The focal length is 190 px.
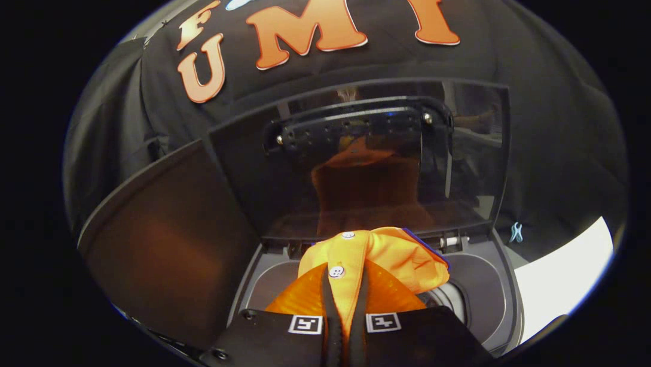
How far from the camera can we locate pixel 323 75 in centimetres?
53.5

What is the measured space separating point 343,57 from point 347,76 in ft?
0.27

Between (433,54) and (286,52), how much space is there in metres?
0.50

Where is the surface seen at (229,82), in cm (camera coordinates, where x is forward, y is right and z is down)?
(58.7, -39.3, -44.9)

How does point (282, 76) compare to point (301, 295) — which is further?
point (282, 76)

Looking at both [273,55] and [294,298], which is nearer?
[294,298]

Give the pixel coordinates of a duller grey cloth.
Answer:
[107, 124]

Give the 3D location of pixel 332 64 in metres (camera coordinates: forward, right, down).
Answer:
(0.508, 0.009, -0.440)

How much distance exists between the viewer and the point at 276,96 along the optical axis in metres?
0.60

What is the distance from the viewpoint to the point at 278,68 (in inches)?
21.23

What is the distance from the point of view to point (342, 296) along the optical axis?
0.09m

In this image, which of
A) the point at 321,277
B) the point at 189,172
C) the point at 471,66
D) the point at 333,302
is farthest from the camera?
the point at 471,66

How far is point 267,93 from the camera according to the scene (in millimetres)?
600

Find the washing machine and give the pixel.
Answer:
[484,296]

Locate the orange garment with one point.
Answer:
(376, 255)

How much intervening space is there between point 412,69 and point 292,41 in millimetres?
424

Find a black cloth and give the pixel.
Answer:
[531,112]

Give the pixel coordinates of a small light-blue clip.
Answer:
(516,233)

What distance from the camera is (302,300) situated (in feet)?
0.29

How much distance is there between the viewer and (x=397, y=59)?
0.46 meters

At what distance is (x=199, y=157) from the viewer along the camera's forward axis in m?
0.26

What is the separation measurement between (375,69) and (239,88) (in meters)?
0.50
